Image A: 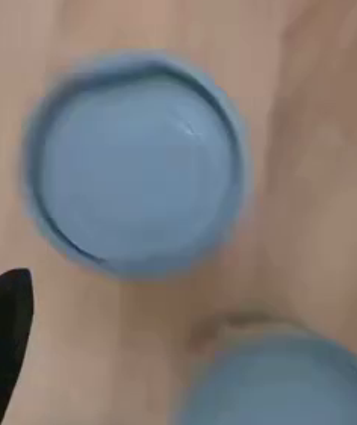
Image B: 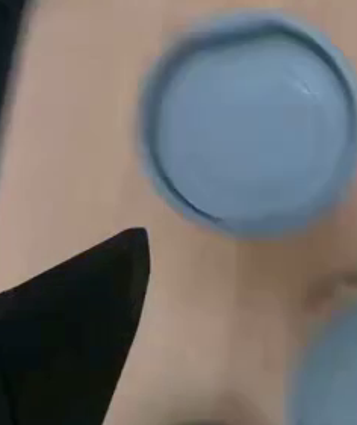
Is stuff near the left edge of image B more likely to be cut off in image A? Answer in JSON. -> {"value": "yes"}
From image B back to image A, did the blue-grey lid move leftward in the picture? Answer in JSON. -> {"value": "yes"}
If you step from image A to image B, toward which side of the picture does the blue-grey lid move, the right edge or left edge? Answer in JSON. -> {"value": "right edge"}
